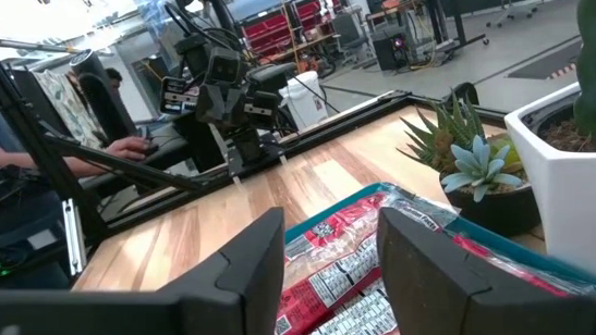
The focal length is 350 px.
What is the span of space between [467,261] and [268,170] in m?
0.747

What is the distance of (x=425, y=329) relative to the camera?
2.91 inches

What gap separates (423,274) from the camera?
74mm

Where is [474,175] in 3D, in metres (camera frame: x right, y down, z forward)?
(0.158, 0.007, 0.315)

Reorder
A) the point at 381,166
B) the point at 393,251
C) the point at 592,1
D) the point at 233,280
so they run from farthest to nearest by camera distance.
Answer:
1. the point at 381,166
2. the point at 592,1
3. the point at 393,251
4. the point at 233,280

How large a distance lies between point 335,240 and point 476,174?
0.140 metres

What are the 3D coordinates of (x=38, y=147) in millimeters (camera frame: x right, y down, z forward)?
(-502, -39, 673)

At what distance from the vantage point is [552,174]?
7.77 inches

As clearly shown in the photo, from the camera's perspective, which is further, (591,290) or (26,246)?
(26,246)

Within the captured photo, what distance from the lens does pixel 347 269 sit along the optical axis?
0.956 ft

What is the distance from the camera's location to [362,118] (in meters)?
0.854

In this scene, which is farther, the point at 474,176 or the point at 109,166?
the point at 109,166

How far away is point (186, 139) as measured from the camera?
3.664 ft

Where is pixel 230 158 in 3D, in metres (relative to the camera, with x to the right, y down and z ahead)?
(-0.162, -0.022, 0.847)

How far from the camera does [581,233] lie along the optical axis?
207mm

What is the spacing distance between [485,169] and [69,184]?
0.750 meters

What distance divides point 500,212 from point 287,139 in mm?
636

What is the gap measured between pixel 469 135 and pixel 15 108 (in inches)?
29.82

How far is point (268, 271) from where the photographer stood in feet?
0.253

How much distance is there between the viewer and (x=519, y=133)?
0.225 m

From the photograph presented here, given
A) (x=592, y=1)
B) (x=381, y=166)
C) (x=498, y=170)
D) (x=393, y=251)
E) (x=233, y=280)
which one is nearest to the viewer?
(x=233, y=280)

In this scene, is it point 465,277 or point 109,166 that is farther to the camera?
point 109,166

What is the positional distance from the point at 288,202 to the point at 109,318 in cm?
57.4
